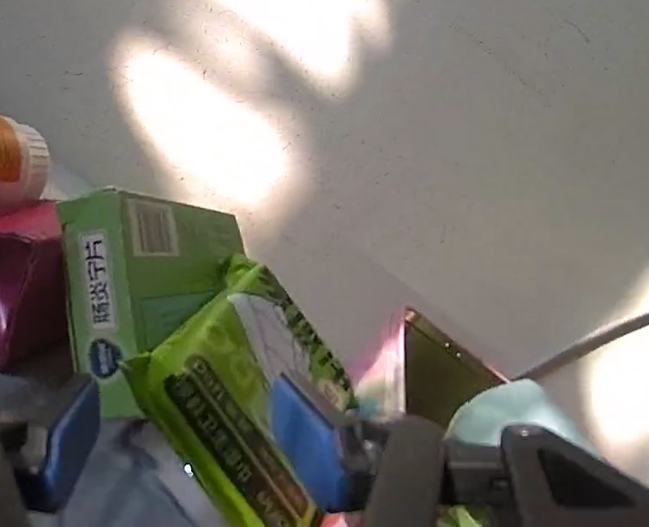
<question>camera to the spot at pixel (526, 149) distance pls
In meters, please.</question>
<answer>I'd estimate 0.415 meters.</answer>
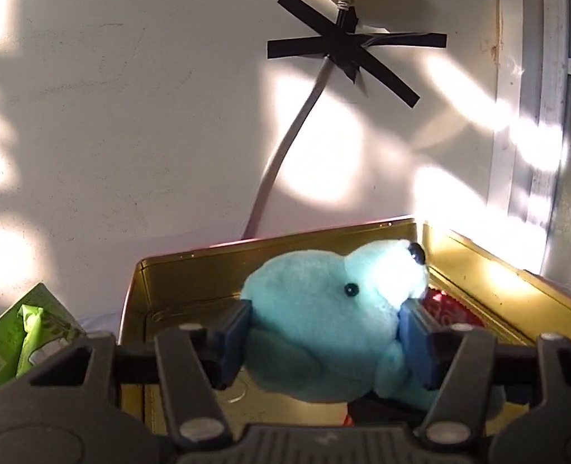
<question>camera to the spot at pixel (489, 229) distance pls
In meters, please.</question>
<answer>I'd estimate 0.577 meters.</answer>
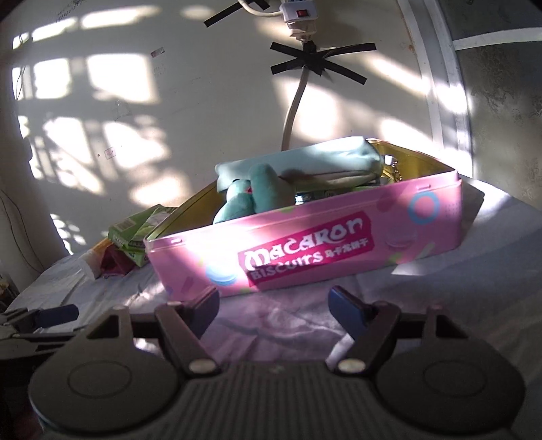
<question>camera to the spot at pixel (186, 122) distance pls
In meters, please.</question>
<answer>I'd estimate 0.468 meters.</answer>
